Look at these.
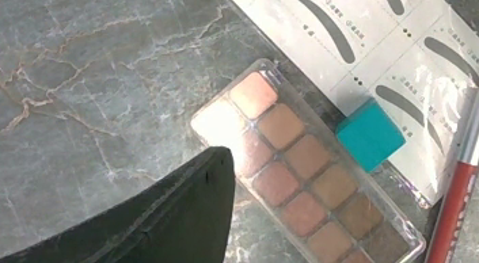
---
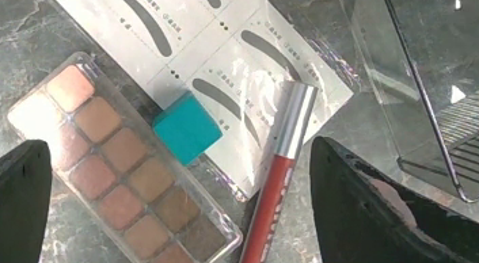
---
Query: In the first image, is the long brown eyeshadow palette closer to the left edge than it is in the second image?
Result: no
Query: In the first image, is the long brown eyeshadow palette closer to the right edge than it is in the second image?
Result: yes
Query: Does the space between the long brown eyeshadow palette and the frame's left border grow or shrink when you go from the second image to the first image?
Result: grow
